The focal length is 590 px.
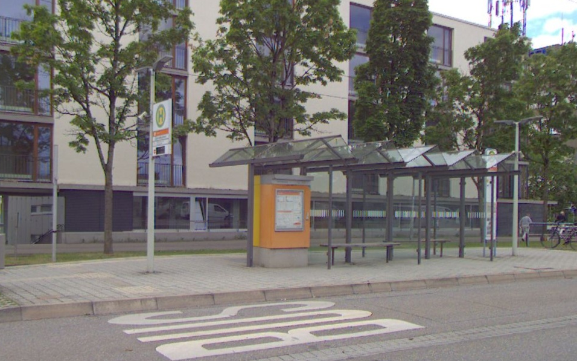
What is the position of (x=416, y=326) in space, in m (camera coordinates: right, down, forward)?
(1.71, 1.90, 8.29)

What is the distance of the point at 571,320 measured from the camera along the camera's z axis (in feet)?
29.5

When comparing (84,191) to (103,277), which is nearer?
(103,277)

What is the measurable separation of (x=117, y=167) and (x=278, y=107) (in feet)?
27.4

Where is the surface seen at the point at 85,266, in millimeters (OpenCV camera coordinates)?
(-4085, 1666, 11491)

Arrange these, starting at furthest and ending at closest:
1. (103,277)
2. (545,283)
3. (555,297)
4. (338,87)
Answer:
(338,87) > (545,283) > (555,297) > (103,277)

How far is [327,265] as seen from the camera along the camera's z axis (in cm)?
1289

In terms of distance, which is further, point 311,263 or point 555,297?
point 311,263

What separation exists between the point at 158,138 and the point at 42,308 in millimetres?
4496

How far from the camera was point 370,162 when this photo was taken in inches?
568

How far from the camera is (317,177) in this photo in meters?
33.3

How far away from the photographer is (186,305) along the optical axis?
8697 millimetres

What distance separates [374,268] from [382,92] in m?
14.5

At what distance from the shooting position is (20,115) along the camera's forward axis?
76.9 ft

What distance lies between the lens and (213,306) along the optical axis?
871cm

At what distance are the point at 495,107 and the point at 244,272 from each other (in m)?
22.9

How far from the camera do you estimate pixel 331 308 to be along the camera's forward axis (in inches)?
350

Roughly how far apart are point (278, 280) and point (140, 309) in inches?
118

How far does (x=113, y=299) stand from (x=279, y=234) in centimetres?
545

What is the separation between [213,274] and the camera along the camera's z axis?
35.8 ft

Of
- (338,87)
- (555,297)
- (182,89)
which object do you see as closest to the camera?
(555,297)

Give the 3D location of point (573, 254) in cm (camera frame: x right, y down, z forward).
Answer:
(834, 212, 1882)

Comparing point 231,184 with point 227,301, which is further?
point 231,184
